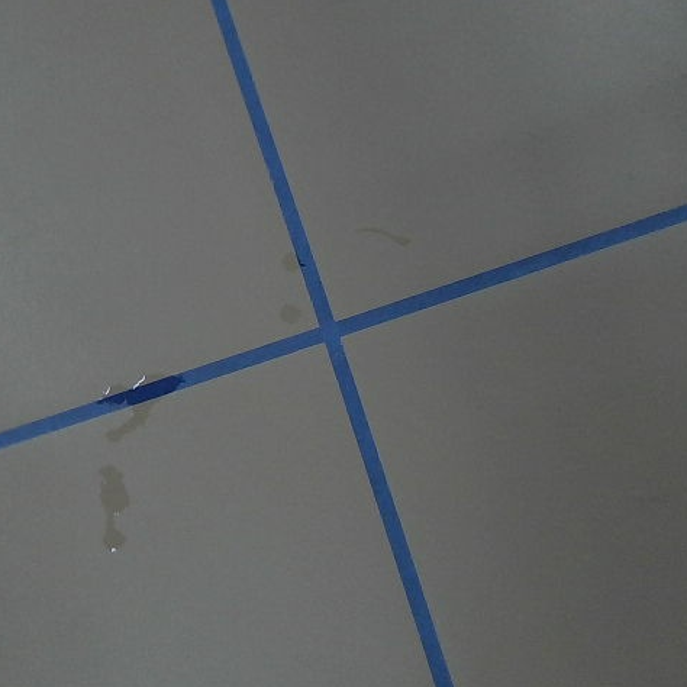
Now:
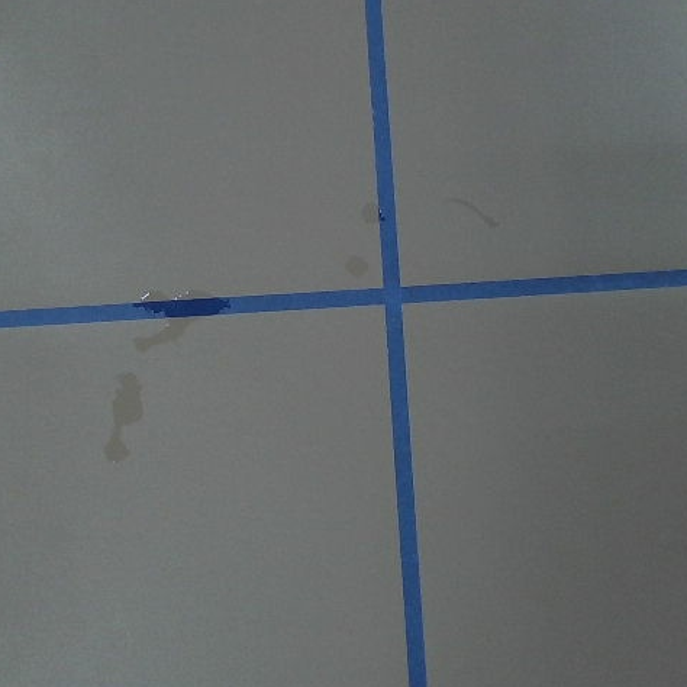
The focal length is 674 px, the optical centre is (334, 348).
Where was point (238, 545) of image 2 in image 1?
[246, 600]
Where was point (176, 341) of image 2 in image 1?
[143, 425]
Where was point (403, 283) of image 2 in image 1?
[337, 318]
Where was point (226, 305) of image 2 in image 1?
[181, 380]
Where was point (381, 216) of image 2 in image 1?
[301, 262]
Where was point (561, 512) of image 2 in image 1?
[538, 492]
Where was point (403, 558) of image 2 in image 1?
[402, 573]
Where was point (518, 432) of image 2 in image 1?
[478, 427]
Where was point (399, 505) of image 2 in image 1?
[385, 524]
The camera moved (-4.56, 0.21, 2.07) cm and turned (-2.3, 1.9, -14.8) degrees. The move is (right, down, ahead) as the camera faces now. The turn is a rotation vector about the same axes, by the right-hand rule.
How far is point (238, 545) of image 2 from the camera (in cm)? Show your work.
In image 1: (246, 600)
Lens distortion: small
With the camera's turn undone = (246, 600) rotated by (2.3, -1.9, 14.8) degrees = (167, 538)
Parallax in x = 167 - 238 = -71 px
Pixels from centre = 167 - 334 = -167 px
Depth = (focal length × move right - pixels from centre × move ahead) / parallax = (674 × (-4.56) - (-167) × 2.07) / (-71) = (-3073.44 - (-345.69)) / (-71) = -2727.75 / (-71) = 38.4 cm
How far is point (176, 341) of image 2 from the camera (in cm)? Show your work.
In image 1: (143, 425)
Lens distortion: small
With the camera's turn undone = (143, 425) rotated by (2.3, -1.9, 14.8) degrees = (109, 344)
Parallax in x = 109 - 176 = -67 px
Pixels from centre = 109 - 334 = -225 px
Depth = (focal length × move right - pixels from centre × move ahead) / parallax = (674 × (-4.56) - (-225) × 2.07) / (-67) = (-3073.44 - (-465.75)) / (-67) = -2607.69 / (-67) = 38.9 cm
